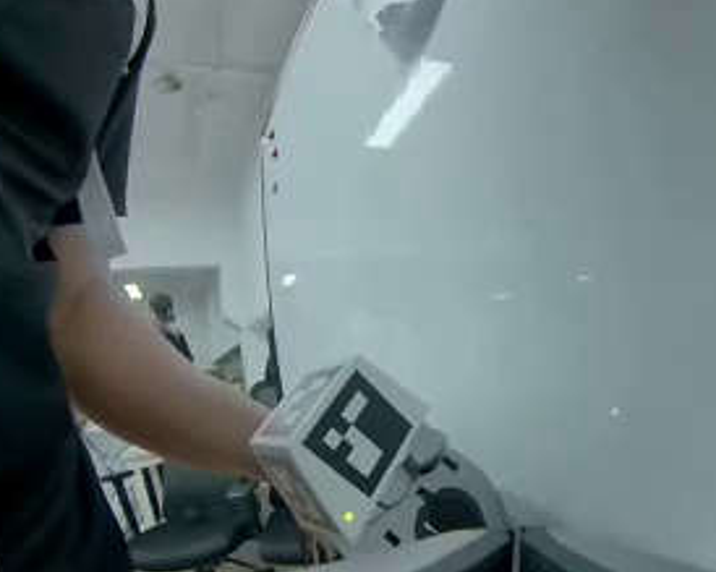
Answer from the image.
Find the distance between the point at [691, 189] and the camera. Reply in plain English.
132 mm from the camera.
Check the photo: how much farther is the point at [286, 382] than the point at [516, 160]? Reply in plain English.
I'd say 869 mm.
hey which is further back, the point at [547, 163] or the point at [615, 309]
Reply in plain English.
It's the point at [547, 163].
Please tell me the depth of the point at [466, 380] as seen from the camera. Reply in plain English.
Depth: 311 mm.
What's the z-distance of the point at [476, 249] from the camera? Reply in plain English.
It's 287 mm away.
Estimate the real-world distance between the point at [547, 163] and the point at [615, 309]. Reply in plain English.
That's roughly 100 mm.
